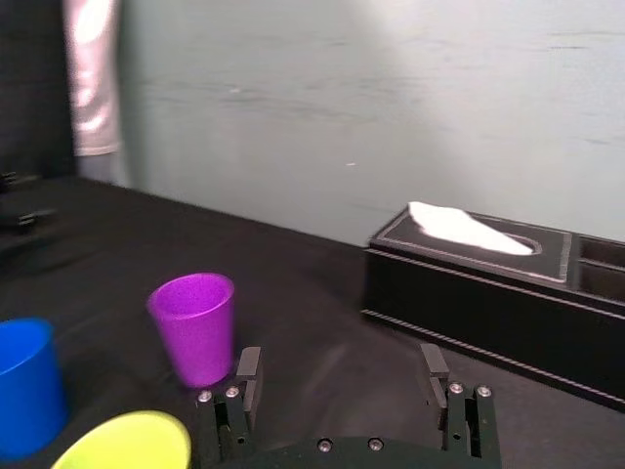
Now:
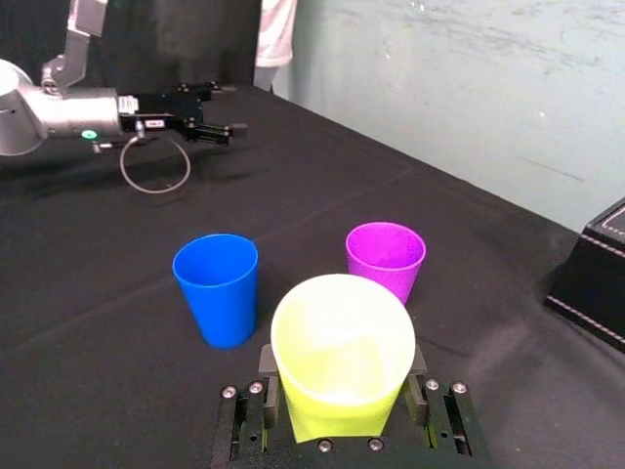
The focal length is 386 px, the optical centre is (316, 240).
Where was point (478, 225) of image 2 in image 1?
[304, 264]
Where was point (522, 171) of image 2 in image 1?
[349, 214]
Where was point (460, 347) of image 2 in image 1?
[290, 377]
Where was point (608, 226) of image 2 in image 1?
[386, 238]
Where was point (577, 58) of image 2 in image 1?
[361, 117]
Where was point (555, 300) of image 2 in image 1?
[368, 312]
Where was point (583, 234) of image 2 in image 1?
[369, 248]
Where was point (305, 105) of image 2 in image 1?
[147, 188]
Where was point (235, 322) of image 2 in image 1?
[31, 419]
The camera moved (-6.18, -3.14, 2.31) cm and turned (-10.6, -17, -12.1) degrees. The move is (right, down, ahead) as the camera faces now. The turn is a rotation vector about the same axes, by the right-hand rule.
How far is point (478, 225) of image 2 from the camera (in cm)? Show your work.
Match in image 1: (304, 264)
Lens distortion: small
With the camera's turn undone = (304, 264) rotated by (10.6, 17, 12.1) degrees = (423, 201)
Parallax in x = 423 - 478 = -55 px
Pixels from centre = 423 - 316 = 107 px
Depth = (focal length × move right - pixels from centre × move ahead) / parallax = (386 × (-6.18) - 107 × 2.31) / (-55) = (-2385.48 - 247.17) / (-55) = -2632.65 / (-55) = 47.9 cm
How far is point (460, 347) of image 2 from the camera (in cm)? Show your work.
Match in image 1: (290, 377)
Lens distortion: small
With the camera's turn undone = (290, 377) rotated by (10.6, 17, 12.1) degrees = (384, 306)
Parallax in x = 384 - 460 = -76 px
Pixels from centre = 384 - 316 = 68 px
Depth = (focal length × move right - pixels from centre × move ahead) / parallax = (386 × (-6.18) - 68 × 2.31) / (-76) = (-2385.48 - 157.08) / (-76) = -2542.56 / (-76) = 33.5 cm
